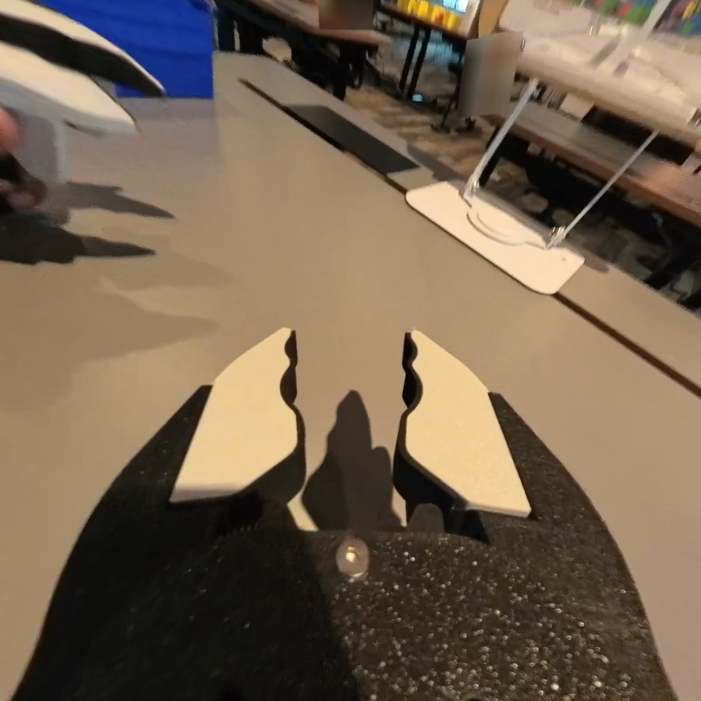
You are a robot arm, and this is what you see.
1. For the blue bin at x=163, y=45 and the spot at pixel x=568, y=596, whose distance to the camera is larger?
the blue bin at x=163, y=45
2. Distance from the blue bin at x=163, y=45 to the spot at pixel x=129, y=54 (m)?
0.044 meters
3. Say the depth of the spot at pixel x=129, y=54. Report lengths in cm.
36.7 centimeters
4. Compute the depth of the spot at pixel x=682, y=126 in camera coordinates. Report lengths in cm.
27.6 centimeters
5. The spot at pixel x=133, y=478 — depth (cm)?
6.4 centimeters
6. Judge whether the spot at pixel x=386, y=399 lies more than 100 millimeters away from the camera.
yes
